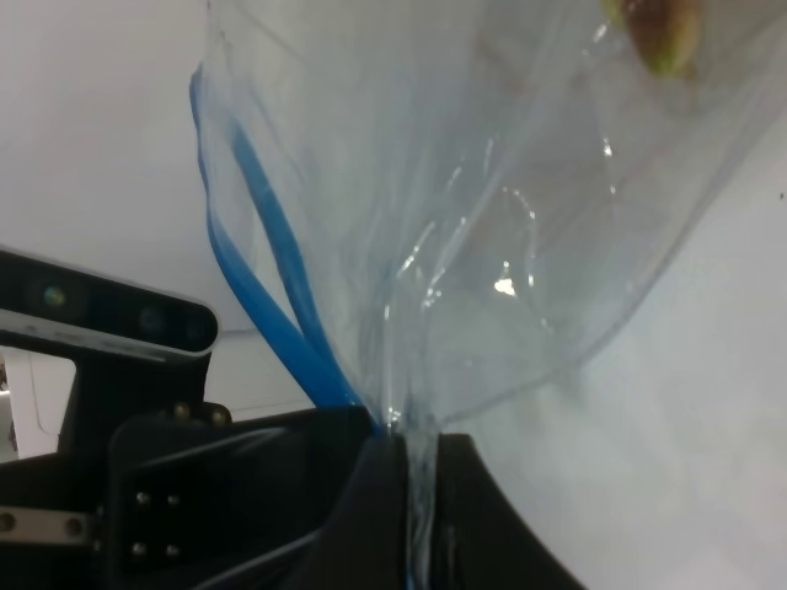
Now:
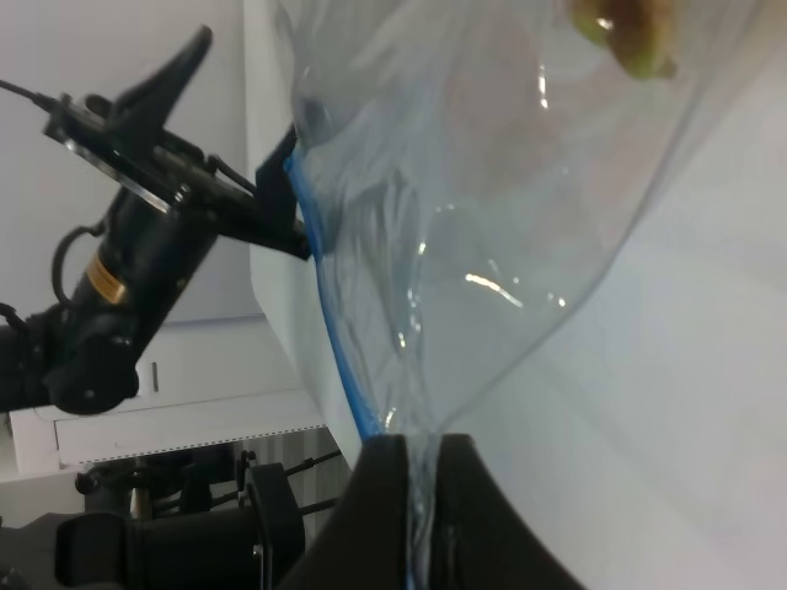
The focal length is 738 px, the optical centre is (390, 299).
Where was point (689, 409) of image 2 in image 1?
[685, 423]
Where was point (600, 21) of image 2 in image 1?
moved
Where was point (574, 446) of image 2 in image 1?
[574, 460]
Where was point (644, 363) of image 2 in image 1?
[641, 377]
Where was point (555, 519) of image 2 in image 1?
[555, 532]
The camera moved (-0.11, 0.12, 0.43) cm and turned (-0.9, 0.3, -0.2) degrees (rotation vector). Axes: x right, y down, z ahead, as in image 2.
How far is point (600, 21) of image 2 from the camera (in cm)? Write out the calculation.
Match in image 1: it moved, so can't triangulate
Estimated depth ≈ 24.2 cm
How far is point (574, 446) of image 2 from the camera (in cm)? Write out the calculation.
Match in image 1: (574, 460)
Lens distortion: small
Corrected for the turn = (574, 460) rotated by (0.9, -0.3, 0.2) degrees = (569, 448)
Parallax in x = 569 - 574 = -5 px, too small to triangulate
Estimated depth ≈ 27.0 cm
